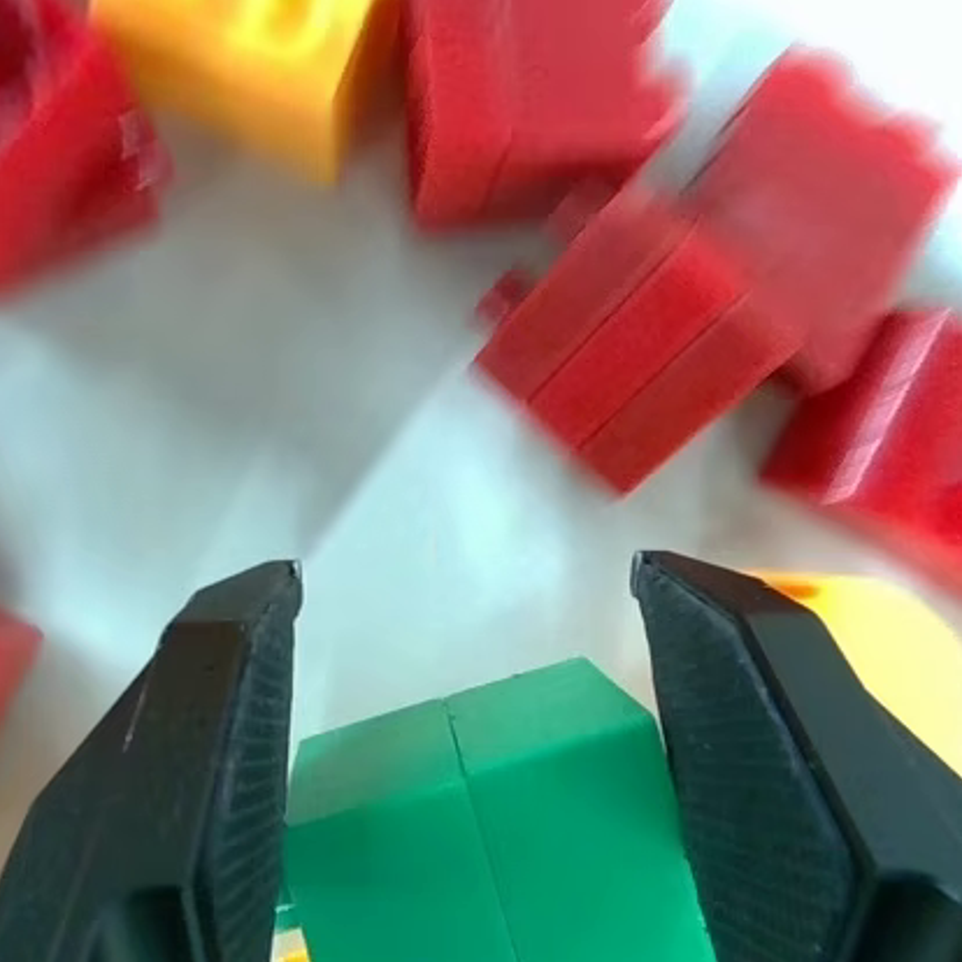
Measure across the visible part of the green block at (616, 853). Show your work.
Real size ≈ 1.8 cm
Edges: (499, 887), (680, 835)
Size in the image = √((680 - 499)² + (887 - 835)²) = 188 px
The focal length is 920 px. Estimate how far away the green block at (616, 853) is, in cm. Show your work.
Depth = focal length · real size / size in the image = 920 · 1.8 / 188 = 8.8 cm
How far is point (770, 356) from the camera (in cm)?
10.6
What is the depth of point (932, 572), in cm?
12.8
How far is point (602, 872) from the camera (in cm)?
8.7
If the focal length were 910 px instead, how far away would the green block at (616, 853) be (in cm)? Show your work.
Depth = focal length · real size / size in the image = 910 · 1.8 / 188 = 8.7 cm
